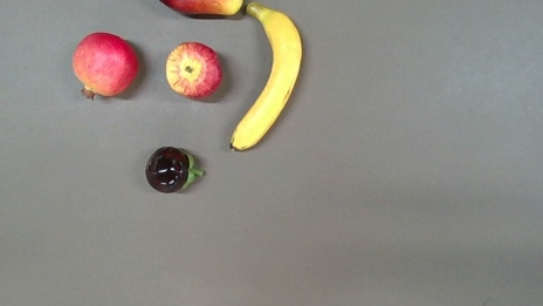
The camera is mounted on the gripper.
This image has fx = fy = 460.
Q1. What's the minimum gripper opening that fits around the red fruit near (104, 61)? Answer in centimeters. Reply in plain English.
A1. The estimated width of the red fruit near (104, 61) is 7.7 centimeters.

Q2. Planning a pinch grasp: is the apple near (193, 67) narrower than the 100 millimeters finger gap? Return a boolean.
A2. True

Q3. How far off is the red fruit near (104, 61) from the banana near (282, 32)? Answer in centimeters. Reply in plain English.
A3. As the crow flies, the banana near (282, 32) to the red fruit near (104, 61) is 22.4 centimeters.

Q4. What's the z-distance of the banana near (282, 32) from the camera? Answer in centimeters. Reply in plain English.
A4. The estimated depth of the banana near (282, 32) from the camera is 56.9 centimeters.

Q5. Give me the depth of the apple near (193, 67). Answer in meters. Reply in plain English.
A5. The apple near (193, 67) lies at roughly 0.553 meters from the camera.

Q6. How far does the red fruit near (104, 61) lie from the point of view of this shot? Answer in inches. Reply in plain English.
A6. From the viewpoint of this photo, the red fruit near (104, 61) is 22.0 inches away.

